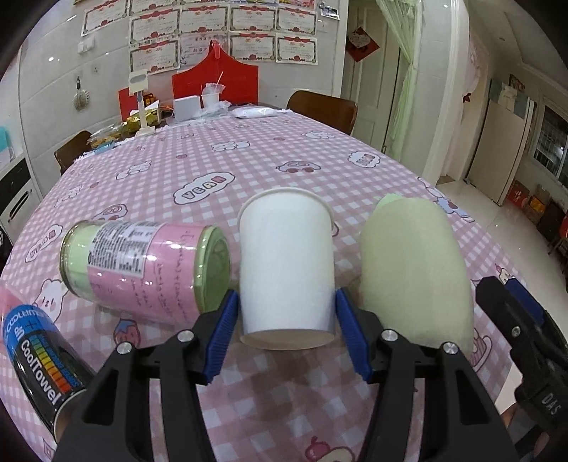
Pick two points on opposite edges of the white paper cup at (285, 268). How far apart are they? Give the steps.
Physical span ≈ 5.4 cm
Endpoints: (239, 269), (334, 268)
Span in pixels = sqrt((334 - 239)^2 + (269 - 268)^2) = 95 px
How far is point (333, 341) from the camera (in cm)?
13.6
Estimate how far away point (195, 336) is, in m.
0.073
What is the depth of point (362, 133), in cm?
201.9
